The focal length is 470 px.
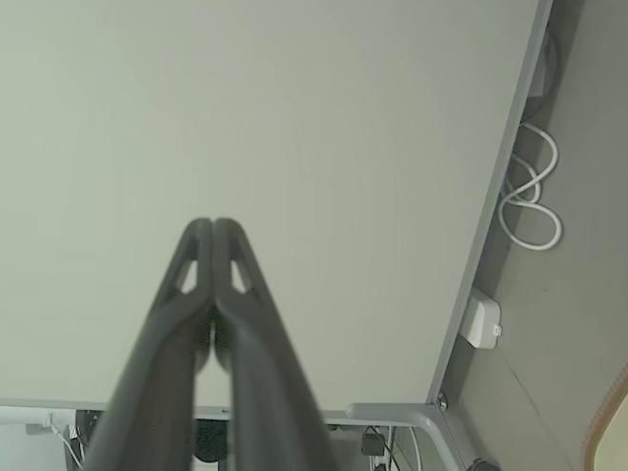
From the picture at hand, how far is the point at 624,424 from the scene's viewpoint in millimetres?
503

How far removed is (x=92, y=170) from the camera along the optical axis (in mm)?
702

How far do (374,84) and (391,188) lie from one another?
0.584ft

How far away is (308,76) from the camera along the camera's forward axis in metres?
0.692

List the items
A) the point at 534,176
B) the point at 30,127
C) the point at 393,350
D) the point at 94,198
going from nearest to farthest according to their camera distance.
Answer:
the point at 30,127 < the point at 94,198 < the point at 534,176 < the point at 393,350

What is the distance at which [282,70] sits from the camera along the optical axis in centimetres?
68.1

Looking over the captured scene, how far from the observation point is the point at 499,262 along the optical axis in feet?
3.148

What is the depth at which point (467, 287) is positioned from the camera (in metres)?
0.940

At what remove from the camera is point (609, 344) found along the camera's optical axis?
2.338 feet

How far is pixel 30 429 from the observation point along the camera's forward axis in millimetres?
1102

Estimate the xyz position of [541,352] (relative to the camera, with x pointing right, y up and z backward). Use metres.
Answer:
(0.363, -0.188, -0.848)

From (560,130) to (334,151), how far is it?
1.143ft

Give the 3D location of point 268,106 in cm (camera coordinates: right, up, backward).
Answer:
(-6.9, 19.7, -70.4)

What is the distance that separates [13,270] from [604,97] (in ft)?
3.193

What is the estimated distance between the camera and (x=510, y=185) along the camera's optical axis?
913 mm

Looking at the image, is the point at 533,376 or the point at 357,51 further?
the point at 533,376

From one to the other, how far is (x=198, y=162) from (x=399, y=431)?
1.100 m

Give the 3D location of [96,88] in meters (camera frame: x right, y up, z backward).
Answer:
(-0.322, 0.221, -0.641)

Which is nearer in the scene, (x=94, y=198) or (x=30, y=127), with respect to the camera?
(x=30, y=127)

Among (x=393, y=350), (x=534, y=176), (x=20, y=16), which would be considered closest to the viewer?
(x=20, y=16)

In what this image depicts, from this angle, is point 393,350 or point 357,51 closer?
point 357,51

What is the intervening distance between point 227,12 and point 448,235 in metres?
0.527

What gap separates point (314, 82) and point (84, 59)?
1.125ft
